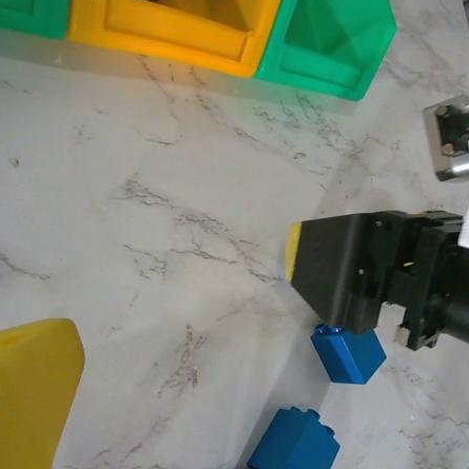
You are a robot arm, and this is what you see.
**Question:** Measure how far the green bin at (333, 31) is from the gripper's fingertips. I need it in mm. Answer in JSON.
**Answer:** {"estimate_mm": 348}

**Question:** Would the hand remain short of the yellow-orange bin at (241, 2) following a 400mm forward move along its axis? Answer in JSON.
**Answer:** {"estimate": false}

**Question:** fingers -> the blue lego at (352, 357): lateral, vertical, depth (mm)? Answer in JSON. Count right and up and forward as positive.
**Answer:** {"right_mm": 43, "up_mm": -148, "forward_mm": 126}

**Question:** The yellow-orange bin at (241, 2) right of the gripper? Answer in JSON.
**Answer:** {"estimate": false}

**Question:** To have my jaws aim straight at the yellow-orange bin at (241, 2), which way in my camera view: up or down? Answer in JSON.
**Answer:** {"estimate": "up"}

